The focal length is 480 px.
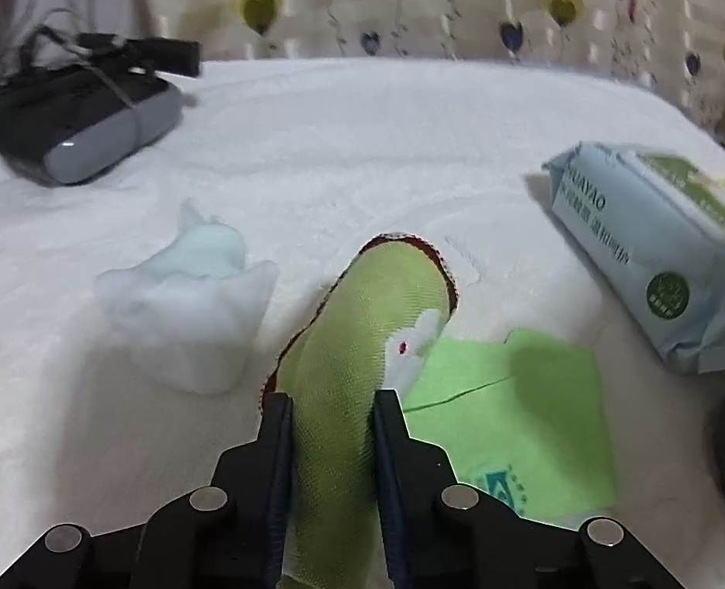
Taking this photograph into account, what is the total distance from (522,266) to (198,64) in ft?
0.875

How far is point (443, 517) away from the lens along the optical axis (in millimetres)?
76

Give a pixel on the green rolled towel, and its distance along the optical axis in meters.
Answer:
(368, 330), 0.129 meters

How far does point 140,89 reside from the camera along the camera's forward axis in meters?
0.292

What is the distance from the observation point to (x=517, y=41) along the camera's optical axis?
0.595 meters

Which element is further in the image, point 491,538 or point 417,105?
point 417,105

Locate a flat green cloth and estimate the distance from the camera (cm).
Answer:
(515, 423), 18.0 cm

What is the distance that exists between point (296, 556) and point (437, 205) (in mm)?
224

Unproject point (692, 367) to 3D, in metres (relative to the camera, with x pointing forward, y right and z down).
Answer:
(0.185, 0.156, 0.035)

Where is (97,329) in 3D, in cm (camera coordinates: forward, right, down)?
(20.1, -12.4, 1.7)

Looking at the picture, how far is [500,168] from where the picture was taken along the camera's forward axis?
0.319 metres

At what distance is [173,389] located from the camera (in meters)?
0.184

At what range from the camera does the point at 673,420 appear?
0.611ft

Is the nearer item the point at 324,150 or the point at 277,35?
the point at 324,150

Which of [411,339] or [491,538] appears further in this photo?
[411,339]

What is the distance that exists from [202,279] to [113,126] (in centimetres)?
18.2

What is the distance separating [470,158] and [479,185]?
33 mm

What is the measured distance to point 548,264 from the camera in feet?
0.832

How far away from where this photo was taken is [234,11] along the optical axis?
19.16 inches
